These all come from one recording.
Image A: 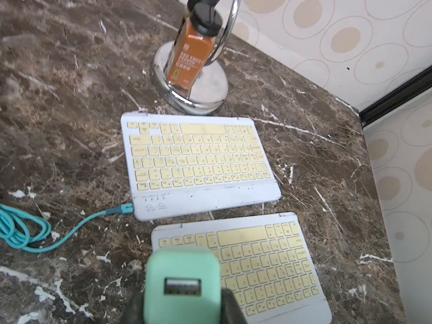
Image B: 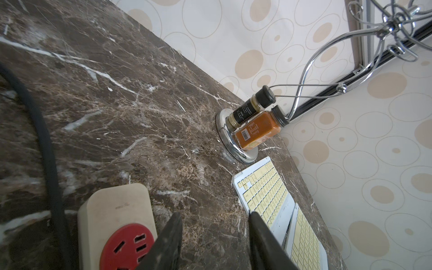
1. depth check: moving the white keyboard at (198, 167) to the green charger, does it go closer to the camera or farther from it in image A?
closer
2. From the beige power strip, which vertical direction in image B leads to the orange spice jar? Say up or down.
up
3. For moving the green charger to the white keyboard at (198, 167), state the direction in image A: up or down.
up
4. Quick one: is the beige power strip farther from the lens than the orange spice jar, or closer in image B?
closer
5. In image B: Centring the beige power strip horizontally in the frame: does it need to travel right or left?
right
